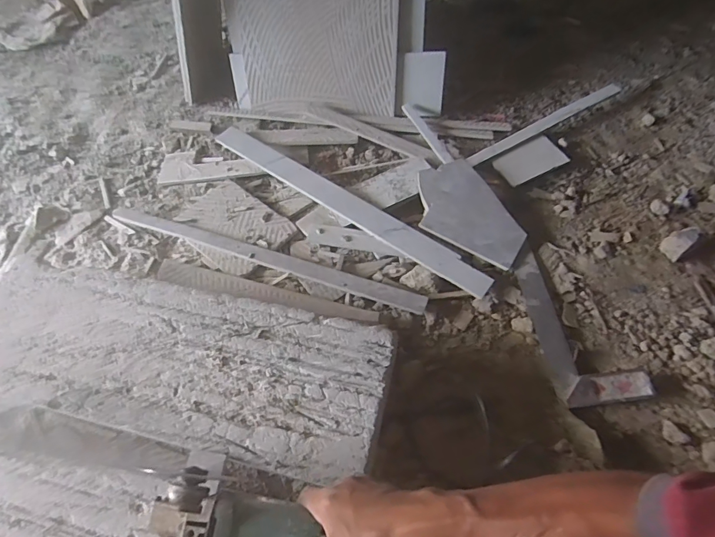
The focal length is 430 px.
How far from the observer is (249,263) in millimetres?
733

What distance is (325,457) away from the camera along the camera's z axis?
493mm

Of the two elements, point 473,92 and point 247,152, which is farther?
point 473,92

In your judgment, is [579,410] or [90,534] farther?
[579,410]

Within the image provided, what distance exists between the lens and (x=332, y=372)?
1.785 feet

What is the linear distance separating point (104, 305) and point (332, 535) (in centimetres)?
43.2

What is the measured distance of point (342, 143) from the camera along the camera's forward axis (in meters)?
0.874

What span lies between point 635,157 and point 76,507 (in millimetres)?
1053

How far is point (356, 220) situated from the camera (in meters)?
0.759

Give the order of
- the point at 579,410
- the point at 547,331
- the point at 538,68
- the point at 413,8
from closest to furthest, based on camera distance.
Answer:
1. the point at 579,410
2. the point at 547,331
3. the point at 413,8
4. the point at 538,68

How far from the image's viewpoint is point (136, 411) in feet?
1.735

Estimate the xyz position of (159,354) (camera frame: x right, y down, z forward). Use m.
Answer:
(-0.260, 0.112, 0.564)

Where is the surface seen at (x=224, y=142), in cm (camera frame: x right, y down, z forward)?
(-26.8, -25.4, 86.8)

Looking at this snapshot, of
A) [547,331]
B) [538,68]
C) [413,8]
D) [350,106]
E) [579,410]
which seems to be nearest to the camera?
[579,410]

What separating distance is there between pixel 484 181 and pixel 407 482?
511mm

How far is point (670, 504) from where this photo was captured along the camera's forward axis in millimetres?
274

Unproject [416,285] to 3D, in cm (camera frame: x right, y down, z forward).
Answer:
(9.5, 2.8, 70.2)

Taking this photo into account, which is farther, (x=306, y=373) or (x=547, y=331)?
(x=547, y=331)

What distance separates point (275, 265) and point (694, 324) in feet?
2.174

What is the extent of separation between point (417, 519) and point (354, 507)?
0.059 meters

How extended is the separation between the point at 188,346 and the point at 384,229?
0.365 meters

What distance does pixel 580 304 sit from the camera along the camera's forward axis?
26.90 inches

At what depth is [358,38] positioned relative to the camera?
32.39 inches
